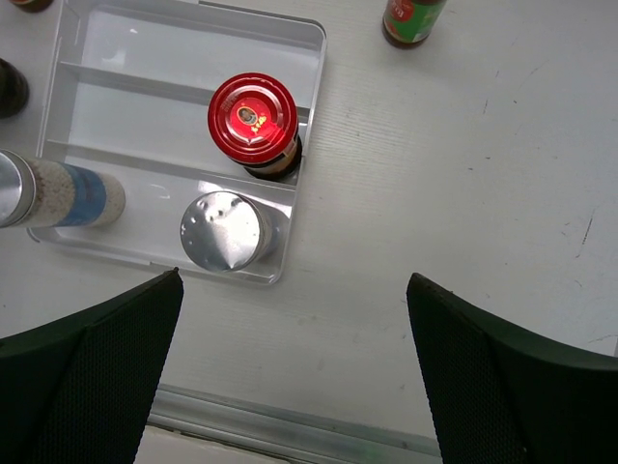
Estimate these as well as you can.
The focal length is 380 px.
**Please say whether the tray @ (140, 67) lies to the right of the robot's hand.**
Nope.

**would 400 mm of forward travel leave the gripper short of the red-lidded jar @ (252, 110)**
Nope.

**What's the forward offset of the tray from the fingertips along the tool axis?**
The approach-axis offset between the TCP and the tray is 323 mm.

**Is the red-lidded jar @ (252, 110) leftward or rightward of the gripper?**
Relative to my fingers, the red-lidded jar @ (252, 110) is on my left.

